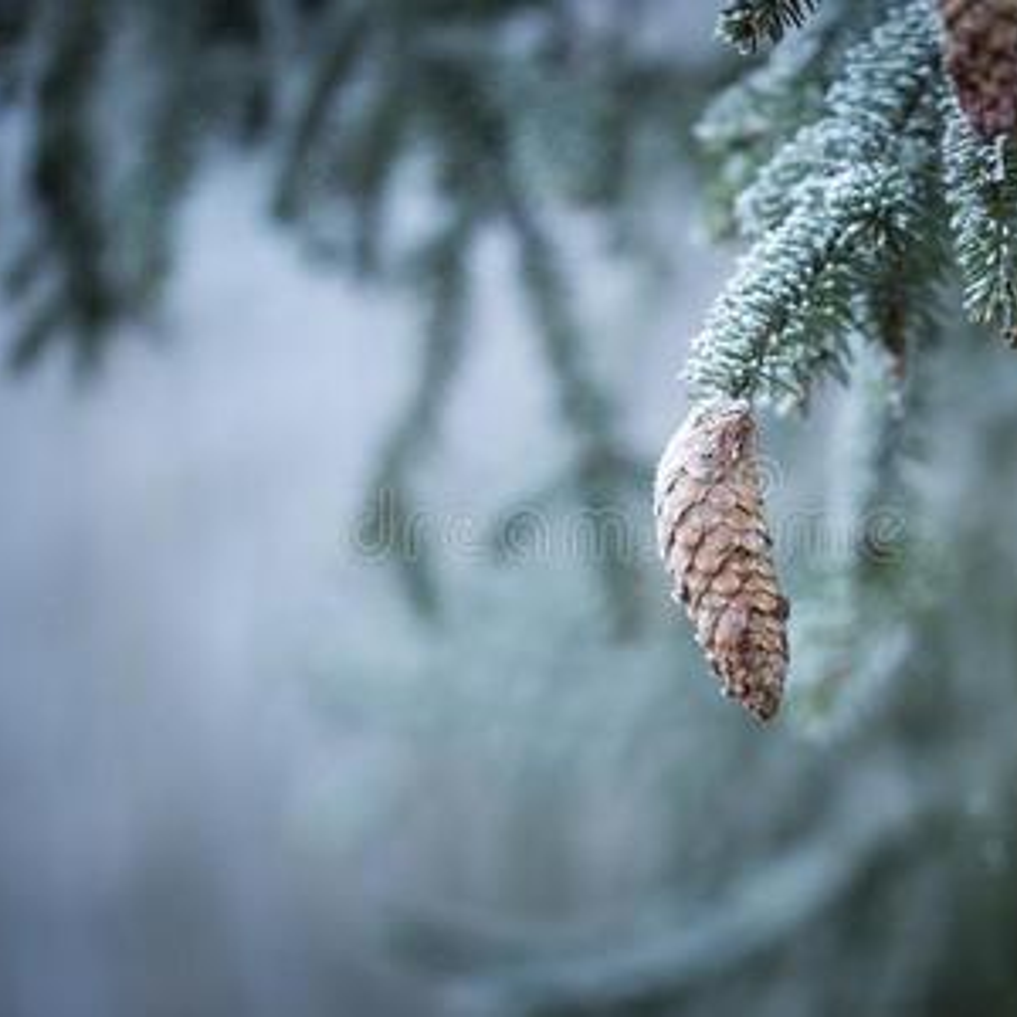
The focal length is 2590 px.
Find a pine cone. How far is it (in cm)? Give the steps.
Pixel: (723, 550)
Endpoints: (696, 408), (757, 716)
Apparent size = √((757 − 696)² + (716 − 408)²) = 314 px
True size ≈ 9.7 cm
Depth = focal length × true size ÷ apparent size = 2590 × 9.7 ÷ 314 = 80.0 cm
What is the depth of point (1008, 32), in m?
0.74
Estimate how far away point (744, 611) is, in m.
0.80
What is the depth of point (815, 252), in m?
0.86
